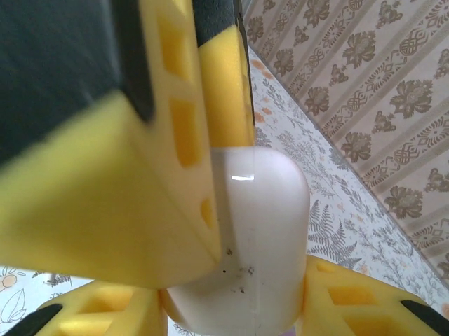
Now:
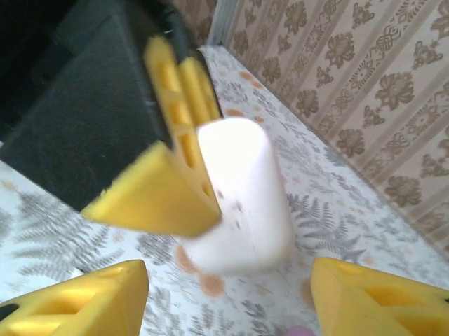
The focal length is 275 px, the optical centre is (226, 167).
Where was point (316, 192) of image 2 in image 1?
[318, 194]
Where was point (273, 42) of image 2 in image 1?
[289, 32]
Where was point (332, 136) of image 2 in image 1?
[338, 137]
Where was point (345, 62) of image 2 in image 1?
[363, 62]
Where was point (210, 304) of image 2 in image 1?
hidden
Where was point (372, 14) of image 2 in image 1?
[400, 14]
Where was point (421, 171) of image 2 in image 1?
[426, 185]
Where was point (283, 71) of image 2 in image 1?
[296, 64]
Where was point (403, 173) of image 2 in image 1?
[407, 185]
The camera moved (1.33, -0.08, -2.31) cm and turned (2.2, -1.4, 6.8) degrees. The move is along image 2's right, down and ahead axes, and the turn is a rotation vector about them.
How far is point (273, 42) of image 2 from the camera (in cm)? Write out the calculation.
In image 1: (289, 32)
Lens distortion: small
Corrected for the turn = (289, 32) rotated by (-2.2, 1.4, -6.8) degrees = (279, 37)
Parallax in x = 279 - 273 = 6 px, too small to triangulate
Depth ≈ 69.8 cm
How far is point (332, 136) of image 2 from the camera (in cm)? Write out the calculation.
In image 1: (338, 137)
Lens distortion: small
Corrected for the turn = (338, 137) rotated by (-2.2, 1.4, -6.8) degrees = (342, 134)
Parallax in x = 342 - 332 = 10 px
Pixels from centre = 342 - 226 = 116 px
Depth = (focal length · move right - pixels from centre · move ahead) / parallax = (275 · 1.33 - 116 · (-2.31)) / 10 = (365.75 - (-267.96)) / 10 = 633.71 / 10 = 63.4 cm
